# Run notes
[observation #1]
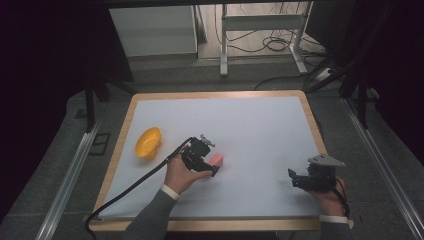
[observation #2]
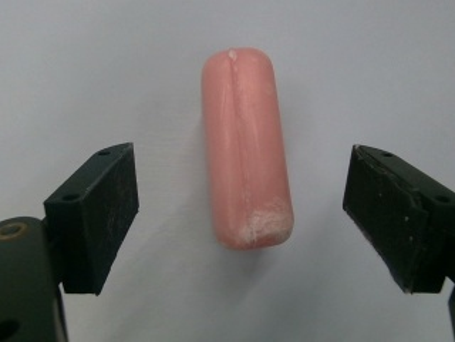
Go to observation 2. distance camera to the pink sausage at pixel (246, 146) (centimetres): 11
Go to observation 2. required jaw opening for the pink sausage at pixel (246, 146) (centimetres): 3
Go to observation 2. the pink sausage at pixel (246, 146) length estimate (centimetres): 8
